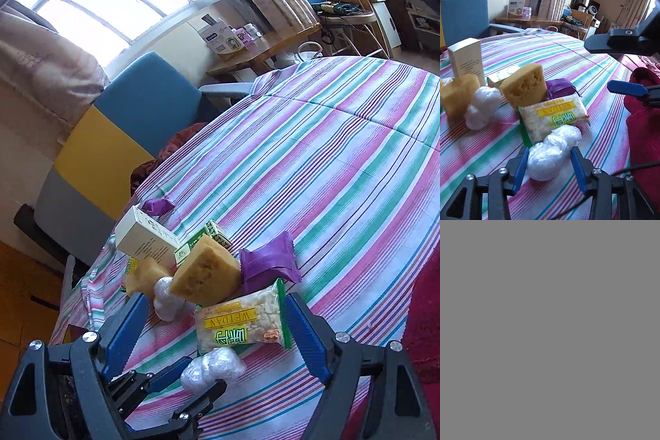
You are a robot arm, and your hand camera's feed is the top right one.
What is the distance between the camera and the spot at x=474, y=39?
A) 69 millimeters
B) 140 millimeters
B
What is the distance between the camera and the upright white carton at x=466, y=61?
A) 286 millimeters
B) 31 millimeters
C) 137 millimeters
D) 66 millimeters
C
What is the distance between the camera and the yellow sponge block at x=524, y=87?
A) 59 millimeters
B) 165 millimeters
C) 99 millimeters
B
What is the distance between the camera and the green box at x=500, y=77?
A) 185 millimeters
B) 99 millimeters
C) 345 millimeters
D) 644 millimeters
A
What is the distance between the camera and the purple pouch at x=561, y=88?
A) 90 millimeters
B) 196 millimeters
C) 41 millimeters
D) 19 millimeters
B
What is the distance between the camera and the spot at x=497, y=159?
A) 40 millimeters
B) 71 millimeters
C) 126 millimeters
C
